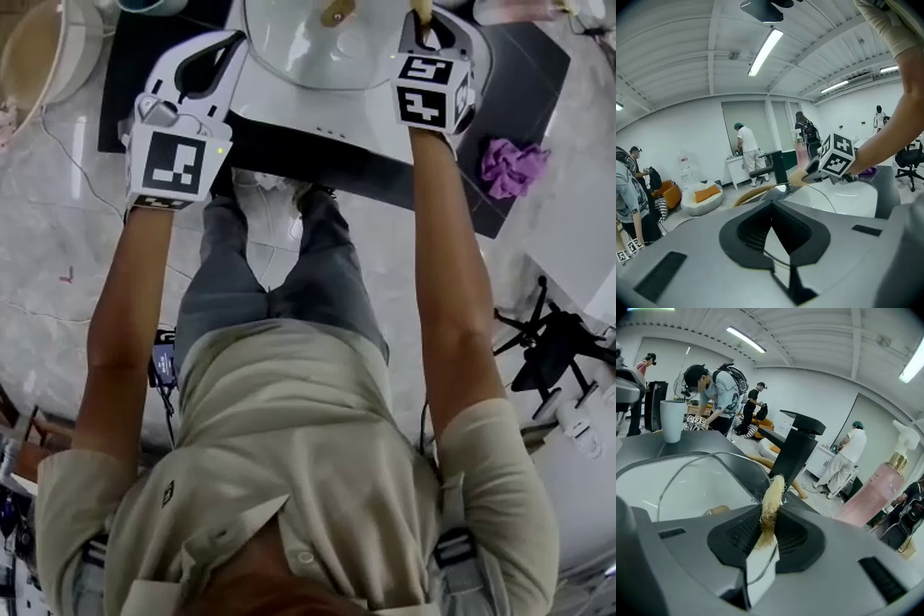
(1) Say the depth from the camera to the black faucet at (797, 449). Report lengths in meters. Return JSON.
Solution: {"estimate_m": 0.146}
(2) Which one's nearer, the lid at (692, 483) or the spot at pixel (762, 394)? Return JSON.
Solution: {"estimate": "lid at (692, 483)"}
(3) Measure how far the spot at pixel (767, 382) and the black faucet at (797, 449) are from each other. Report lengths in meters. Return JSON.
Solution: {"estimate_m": 4.134}
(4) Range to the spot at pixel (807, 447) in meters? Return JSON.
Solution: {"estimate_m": 0.140}
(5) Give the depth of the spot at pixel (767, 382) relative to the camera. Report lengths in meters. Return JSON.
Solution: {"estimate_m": 2.865}
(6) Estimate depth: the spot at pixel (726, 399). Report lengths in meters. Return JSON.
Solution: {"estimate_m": 0.821}
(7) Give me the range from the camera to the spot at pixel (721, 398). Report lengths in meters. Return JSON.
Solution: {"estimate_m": 0.784}
